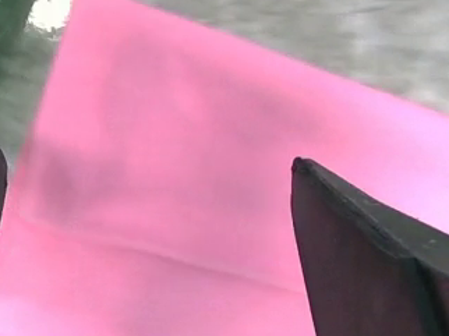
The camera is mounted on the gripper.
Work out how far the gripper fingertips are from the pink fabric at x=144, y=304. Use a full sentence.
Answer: The pink fabric at x=144, y=304 is located 0.121 metres from the end effector's fingertips.
